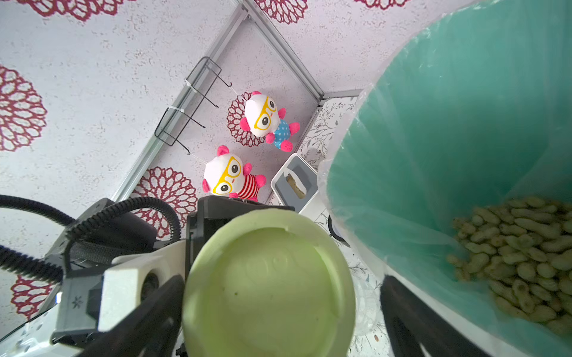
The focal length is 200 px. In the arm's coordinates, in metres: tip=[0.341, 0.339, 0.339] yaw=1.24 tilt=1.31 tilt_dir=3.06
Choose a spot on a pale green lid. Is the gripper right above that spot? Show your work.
Pale green lid: at (269, 284)
Going straight down, the gripper lands at: (285, 288)
Offset right in the picture ≈ 0.002 m
Offset up in the picture ≈ -0.002 m
Picture right, in the arm's axes = (cos(yaw), sin(yaw)) = (cos(1.24), sin(1.24)) = (0.325, 0.946)
Picture up, in the arm's axes = (-sin(yaw), cos(yaw)) = (-0.946, 0.325)
Move = offset right × picture right + offset up × picture up = 0.002 × (0.325, 0.946) + (-0.002) × (-0.946, 0.325) = (0.003, 0.001) m
Target = tip + move = (0.341, 0.339) + (0.003, 0.001) = (0.344, 0.340) m
Length of the move = √(0.003² + 0.001²) = 0.003 m
Lined up (within 0.02 m)? 0.003 < 0.02, so yes
